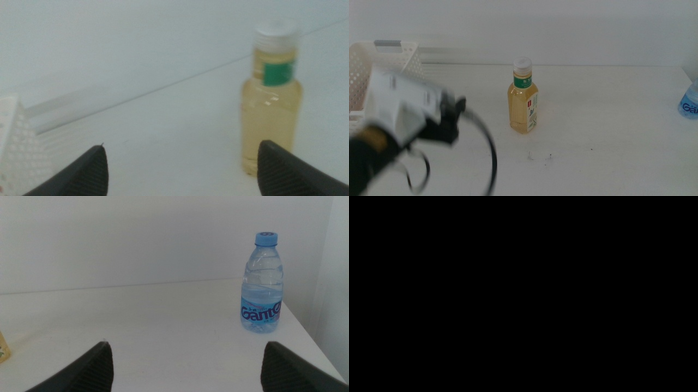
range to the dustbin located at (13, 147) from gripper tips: 25.7 cm
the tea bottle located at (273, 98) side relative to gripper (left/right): right
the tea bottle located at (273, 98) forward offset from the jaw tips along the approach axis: 13.6 cm
